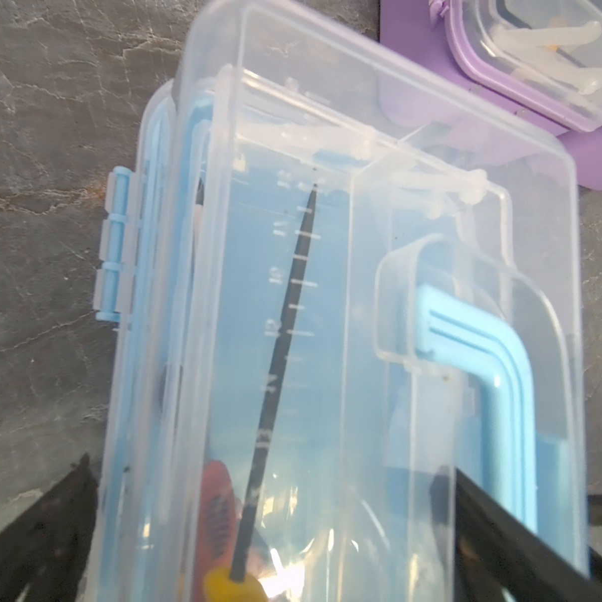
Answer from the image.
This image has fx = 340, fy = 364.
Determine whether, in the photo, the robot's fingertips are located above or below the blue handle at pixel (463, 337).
Below.
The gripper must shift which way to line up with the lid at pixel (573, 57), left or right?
Right.
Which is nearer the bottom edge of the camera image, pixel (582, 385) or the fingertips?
The fingertips.
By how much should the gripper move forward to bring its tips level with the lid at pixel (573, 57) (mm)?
Around 176 millimeters.
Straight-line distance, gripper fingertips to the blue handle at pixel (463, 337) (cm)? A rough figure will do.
Around 7 centimeters.
